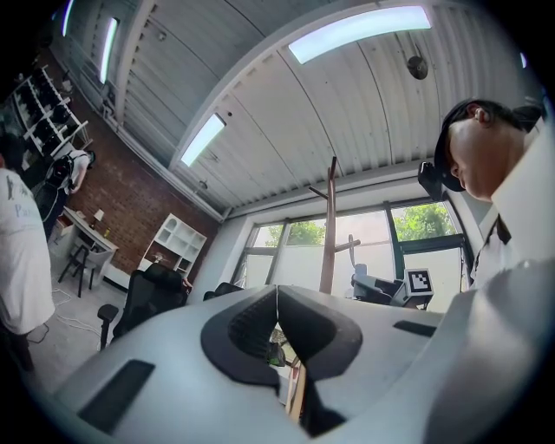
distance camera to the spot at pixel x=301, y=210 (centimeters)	229.6
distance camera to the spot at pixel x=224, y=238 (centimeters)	302.2
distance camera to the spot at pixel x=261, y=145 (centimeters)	176.3
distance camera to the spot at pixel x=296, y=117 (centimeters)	132.2
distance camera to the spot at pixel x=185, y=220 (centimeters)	278.8
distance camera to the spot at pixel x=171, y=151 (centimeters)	216.9
